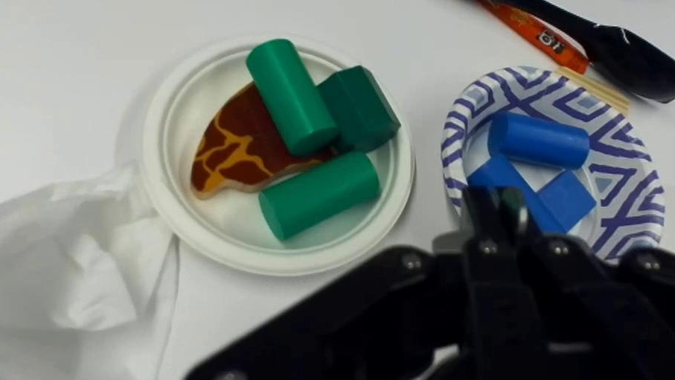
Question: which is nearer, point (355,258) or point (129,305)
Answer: The nearer to the camera, of point (355,258) and point (129,305), is point (129,305).

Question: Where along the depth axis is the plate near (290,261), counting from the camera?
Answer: Looking through the camera, the plate near (290,261) is about 28.4 centimeters away.

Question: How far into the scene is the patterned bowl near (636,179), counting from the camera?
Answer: The distance from the camera to the patterned bowl near (636,179) comes out to 32.6 centimeters.

